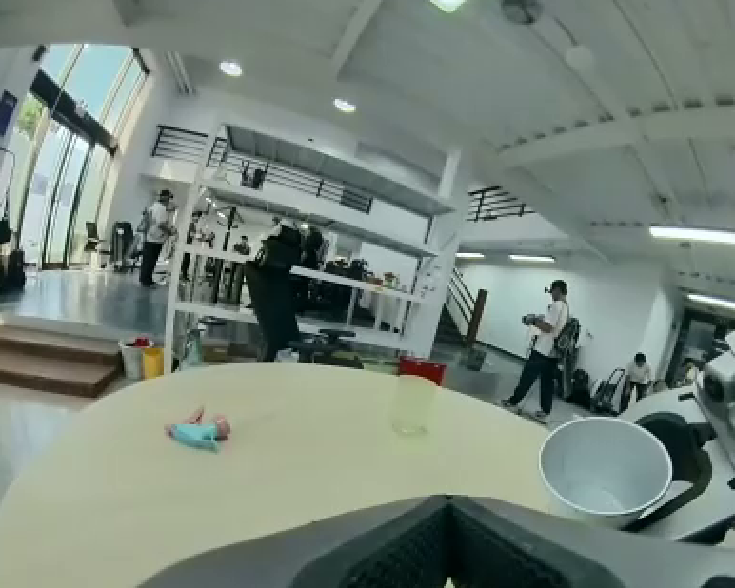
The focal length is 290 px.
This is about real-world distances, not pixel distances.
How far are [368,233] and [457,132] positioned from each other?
1.554 m

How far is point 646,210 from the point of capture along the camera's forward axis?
2441mm

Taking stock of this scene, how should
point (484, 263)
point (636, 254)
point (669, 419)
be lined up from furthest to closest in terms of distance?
point (484, 263) → point (636, 254) → point (669, 419)

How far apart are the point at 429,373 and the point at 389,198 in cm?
160.8

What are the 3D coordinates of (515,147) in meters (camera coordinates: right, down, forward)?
(1.447, -1.626, 2.715)

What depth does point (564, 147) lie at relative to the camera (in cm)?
216.9

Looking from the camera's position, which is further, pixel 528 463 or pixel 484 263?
pixel 484 263

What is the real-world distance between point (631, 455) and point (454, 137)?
126.86 inches

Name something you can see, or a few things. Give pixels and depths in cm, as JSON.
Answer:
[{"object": "cup", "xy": [606, 469], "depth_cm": 11.5}]

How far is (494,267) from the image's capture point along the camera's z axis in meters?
5.510

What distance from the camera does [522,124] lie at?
7.721 ft

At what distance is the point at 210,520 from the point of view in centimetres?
22.8

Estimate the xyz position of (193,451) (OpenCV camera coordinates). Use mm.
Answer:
(-242, 192, 333)

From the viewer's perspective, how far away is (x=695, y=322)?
10.505 ft

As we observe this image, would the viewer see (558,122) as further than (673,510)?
Yes

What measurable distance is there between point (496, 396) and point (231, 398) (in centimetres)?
364.0

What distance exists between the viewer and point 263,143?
2.082 metres

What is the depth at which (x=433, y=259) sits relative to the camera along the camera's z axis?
2593mm
